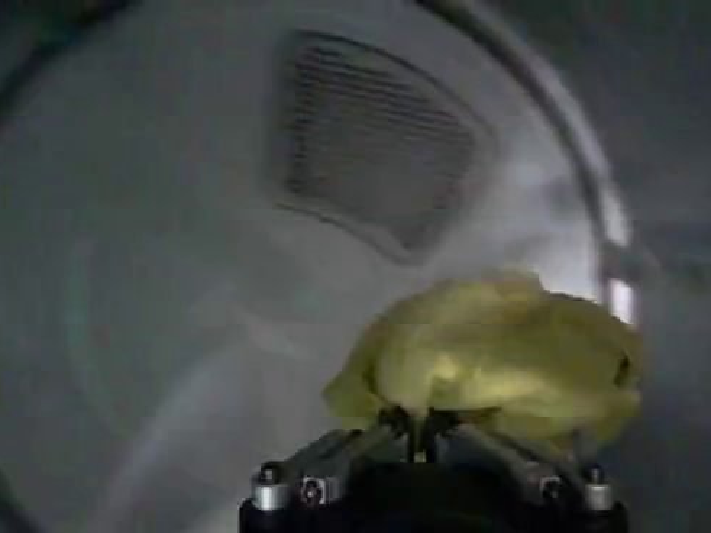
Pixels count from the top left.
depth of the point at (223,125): 22.2 cm.
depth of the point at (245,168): 22.8 cm.
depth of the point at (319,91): 21.5 cm.
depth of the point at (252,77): 21.4 cm.
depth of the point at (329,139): 22.2 cm.
